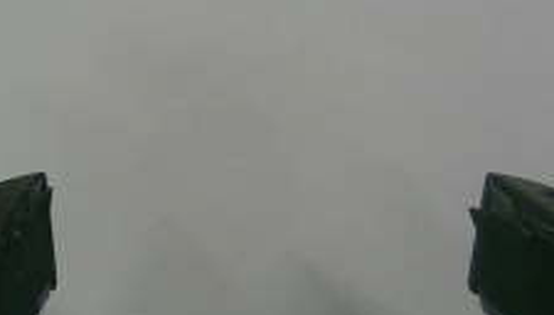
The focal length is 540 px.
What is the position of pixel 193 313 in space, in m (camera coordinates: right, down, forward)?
(-0.019, 0.036, 0.120)

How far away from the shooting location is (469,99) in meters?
0.171

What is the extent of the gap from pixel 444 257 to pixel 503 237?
0.055 m

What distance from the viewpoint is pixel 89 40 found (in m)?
0.159

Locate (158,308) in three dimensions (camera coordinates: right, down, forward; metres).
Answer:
(-0.027, 0.035, 0.119)

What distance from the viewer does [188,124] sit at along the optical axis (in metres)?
0.148

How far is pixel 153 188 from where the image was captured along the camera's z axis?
0.136 meters

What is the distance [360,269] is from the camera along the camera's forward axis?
134 millimetres

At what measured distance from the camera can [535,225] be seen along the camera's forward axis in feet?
0.267

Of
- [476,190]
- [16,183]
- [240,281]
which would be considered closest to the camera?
[16,183]

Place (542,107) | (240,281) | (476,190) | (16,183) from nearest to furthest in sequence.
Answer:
(16,183)
(240,281)
(476,190)
(542,107)

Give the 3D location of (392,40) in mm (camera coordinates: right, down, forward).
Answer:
(37, -38, 180)

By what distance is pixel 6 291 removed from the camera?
0.229 feet

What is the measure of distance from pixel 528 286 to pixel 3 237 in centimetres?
7.6

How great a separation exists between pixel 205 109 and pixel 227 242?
0.041 m

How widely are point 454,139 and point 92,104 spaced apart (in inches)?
4.10

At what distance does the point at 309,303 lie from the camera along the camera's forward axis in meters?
0.126

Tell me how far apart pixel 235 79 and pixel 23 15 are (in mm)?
70

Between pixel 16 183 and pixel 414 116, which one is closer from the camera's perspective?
pixel 16 183

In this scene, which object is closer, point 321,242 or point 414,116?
point 321,242

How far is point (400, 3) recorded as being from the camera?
0.191 m

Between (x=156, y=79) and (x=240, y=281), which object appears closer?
(x=240, y=281)

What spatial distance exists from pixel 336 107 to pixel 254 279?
2.34 inches
